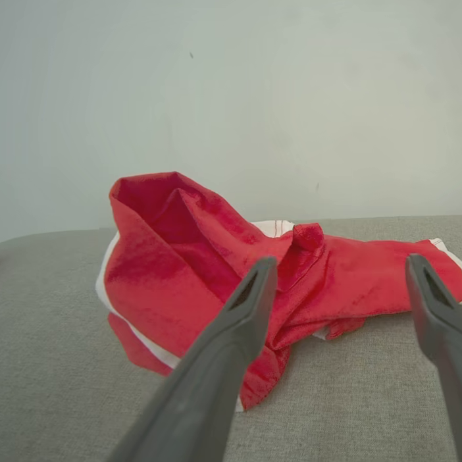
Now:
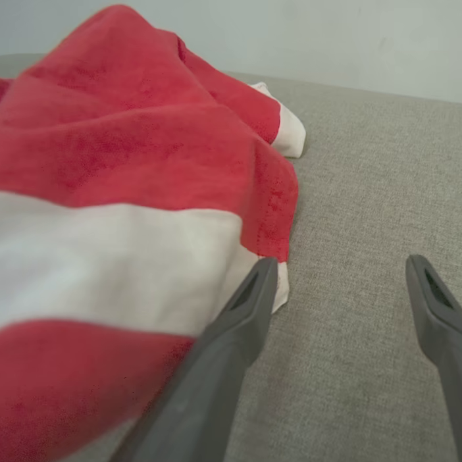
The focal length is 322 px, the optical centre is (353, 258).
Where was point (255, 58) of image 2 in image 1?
hidden
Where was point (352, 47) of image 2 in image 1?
[298, 193]
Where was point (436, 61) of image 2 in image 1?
[357, 192]
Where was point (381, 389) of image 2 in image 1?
[339, 373]
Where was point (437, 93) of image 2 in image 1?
[364, 212]
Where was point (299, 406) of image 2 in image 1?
[296, 391]
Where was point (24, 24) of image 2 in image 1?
[32, 209]
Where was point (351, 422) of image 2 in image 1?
[325, 392]
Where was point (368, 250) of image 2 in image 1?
hidden
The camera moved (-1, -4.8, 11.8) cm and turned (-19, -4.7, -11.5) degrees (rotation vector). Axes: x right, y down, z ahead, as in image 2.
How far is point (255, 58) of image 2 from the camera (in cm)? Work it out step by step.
Match in image 1: hidden, so can't triangulate
Depth by eye ~ 48.8 cm
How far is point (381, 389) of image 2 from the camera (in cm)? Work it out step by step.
Match in image 1: (339, 373)
Lens distortion: small
Corrected for the turn = (339, 373) rotated by (19, 4.7, 11.5) degrees = (355, 260)
Parallax in y = 260 - 389 = -129 px
Pixels from centre = 260 - 258 = 2 px
Depth = (focal length * move down - pixels from centre * move ahead) / parallax = (322 * (-4.8) - 2 * 11.8) / (-129) = (-1545.6 - 23.6) / (-129) = -1569.2 / (-129) = 12.2 cm
